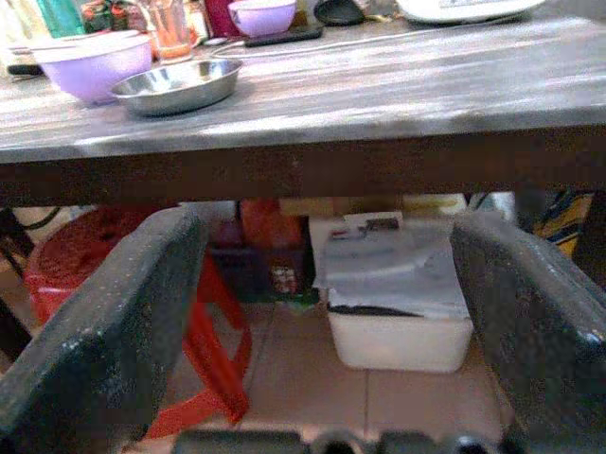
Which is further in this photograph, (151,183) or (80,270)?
(80,270)

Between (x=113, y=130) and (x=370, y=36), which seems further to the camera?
(x=370, y=36)

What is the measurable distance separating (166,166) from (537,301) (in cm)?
36.6

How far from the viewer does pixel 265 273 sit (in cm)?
111.2

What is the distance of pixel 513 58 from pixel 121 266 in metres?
0.476

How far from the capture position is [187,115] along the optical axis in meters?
0.400

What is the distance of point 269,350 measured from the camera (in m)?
1.010

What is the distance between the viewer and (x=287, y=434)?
4.9cm

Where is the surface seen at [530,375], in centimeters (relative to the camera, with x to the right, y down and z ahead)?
(4.2, 2.9, 7.1)

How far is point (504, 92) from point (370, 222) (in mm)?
573

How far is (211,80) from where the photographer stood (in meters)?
0.397

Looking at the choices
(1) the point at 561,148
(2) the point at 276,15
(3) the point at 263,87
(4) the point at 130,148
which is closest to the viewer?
(1) the point at 561,148

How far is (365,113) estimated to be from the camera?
0.331m

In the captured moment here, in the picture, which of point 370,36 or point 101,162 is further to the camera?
point 370,36

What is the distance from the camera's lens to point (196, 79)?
0.485 meters

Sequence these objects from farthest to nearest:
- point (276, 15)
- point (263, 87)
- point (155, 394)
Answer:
1. point (276, 15)
2. point (263, 87)
3. point (155, 394)

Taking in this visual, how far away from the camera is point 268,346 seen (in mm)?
1019

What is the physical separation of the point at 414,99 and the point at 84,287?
334 mm

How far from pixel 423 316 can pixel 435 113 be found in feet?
1.790

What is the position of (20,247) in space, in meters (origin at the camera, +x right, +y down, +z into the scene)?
(-0.769, 0.074, 1.043)

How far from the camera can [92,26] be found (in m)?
0.834

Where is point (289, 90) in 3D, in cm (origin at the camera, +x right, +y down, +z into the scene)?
(-1.6, -14.6, 43.4)

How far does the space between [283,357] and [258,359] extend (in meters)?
0.064
